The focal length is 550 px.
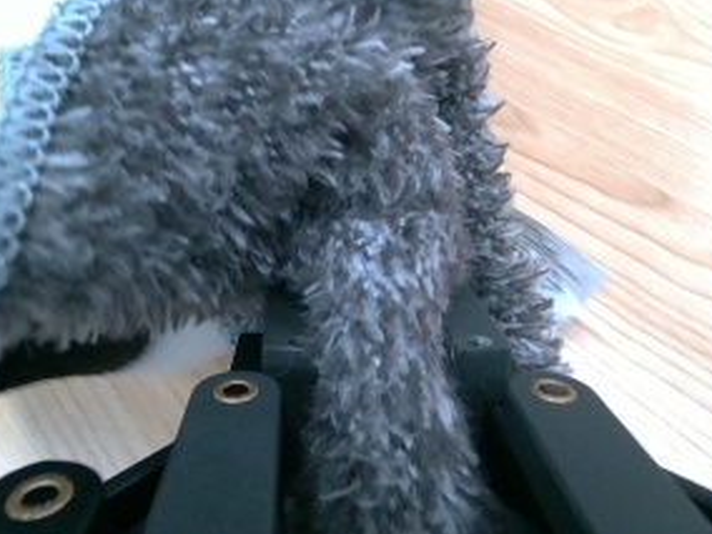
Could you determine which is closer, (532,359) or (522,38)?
(532,359)

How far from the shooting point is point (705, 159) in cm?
17.0

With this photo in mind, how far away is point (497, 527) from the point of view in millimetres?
66

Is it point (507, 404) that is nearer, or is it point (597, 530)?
point (597, 530)

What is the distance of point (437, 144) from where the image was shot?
0.300ft

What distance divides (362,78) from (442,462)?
0.058 meters

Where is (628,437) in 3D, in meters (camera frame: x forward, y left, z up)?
(0.064, -0.031, -0.020)

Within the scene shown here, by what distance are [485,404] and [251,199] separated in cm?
4.7

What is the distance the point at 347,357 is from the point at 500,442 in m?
0.023

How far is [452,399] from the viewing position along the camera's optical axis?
0.247 ft

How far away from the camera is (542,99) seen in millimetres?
187

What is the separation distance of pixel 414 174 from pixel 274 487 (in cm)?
5.3

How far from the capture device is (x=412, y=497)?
0.214 feet

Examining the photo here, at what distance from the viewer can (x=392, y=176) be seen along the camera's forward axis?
0.088m

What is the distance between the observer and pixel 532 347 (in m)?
0.114

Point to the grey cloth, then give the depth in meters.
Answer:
(289, 209), 0.089 meters

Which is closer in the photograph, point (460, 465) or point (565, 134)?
point (460, 465)

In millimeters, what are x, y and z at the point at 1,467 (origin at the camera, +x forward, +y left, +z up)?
(155, 107, -60)
